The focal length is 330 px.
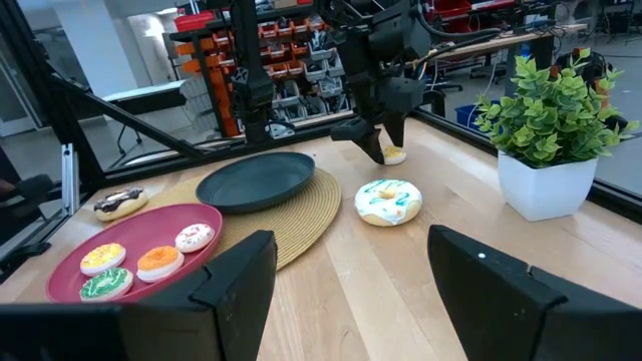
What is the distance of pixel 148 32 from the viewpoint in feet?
13.715

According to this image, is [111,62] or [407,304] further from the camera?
[111,62]

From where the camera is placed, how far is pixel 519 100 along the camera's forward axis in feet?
1.033

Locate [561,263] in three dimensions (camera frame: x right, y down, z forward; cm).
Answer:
(21.7, 7.4, 29.3)

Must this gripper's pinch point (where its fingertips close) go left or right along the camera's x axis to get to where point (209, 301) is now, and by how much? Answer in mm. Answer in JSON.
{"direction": "left", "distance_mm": 31}

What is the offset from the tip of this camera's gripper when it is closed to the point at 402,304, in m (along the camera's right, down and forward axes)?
(0.059, 0.088, 0.172)

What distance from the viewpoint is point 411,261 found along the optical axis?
0.327 m

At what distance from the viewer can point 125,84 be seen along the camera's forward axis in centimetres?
421.9

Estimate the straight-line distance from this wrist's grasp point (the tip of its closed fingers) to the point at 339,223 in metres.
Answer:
0.301

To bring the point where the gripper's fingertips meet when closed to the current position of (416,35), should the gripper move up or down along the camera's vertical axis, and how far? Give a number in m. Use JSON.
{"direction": "up", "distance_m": 0.203}

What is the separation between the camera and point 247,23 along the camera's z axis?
606 mm

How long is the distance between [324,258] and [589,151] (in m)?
0.285

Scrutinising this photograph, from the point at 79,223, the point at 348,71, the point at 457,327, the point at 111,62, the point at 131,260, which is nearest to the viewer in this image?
the point at 457,327

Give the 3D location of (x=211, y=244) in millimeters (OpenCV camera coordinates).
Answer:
(-130, 73, 378)

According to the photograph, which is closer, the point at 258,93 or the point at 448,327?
the point at 448,327

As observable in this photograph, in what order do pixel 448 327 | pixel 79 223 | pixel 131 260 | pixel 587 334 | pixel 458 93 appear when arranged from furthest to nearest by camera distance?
1. pixel 458 93
2. pixel 79 223
3. pixel 131 260
4. pixel 448 327
5. pixel 587 334

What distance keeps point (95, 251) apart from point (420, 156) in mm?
496

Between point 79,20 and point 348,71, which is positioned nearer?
point 348,71

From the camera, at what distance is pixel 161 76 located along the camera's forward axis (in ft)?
14.468

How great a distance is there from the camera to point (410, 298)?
28.6cm

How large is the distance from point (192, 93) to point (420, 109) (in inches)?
105.54

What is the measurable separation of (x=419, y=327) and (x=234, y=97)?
59.4 cm

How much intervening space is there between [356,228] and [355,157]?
0.233 meters

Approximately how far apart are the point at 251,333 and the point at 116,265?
1.288 feet

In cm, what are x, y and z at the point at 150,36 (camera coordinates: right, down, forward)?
(-224.2, -189.9, 421.0)

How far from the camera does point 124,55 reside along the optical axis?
13.503 ft

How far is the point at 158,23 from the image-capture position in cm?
419.3
